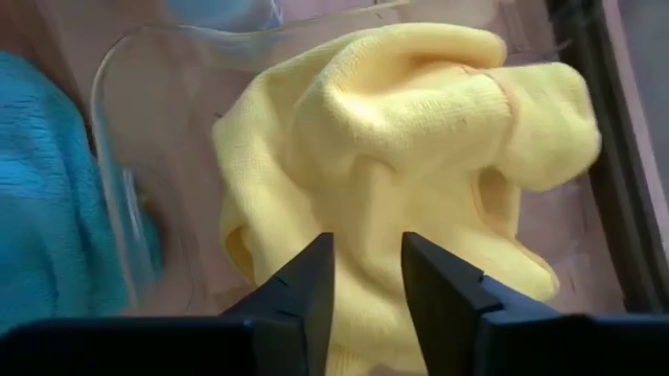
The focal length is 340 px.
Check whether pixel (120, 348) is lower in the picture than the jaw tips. Yes.
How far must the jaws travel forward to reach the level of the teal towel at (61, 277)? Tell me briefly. 5.4cm from the fingertips.
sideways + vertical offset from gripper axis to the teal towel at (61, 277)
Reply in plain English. 16.0cm to the left and 5.1cm down to line up with the teal towel at (61, 277).
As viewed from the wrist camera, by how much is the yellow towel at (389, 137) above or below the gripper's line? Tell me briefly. Should be 2.9cm up.
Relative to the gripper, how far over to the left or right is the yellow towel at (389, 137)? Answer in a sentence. It's 0.7cm to the right.
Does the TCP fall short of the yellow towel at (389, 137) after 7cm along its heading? no
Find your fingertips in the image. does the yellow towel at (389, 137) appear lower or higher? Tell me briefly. In the image, the yellow towel at (389, 137) appears higher than the fingertips.
